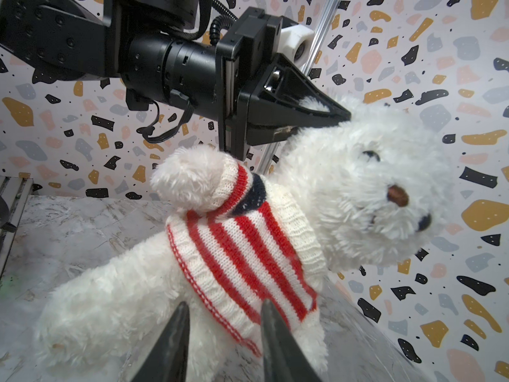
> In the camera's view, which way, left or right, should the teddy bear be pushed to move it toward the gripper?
left
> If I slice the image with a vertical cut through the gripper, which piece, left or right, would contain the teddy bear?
right
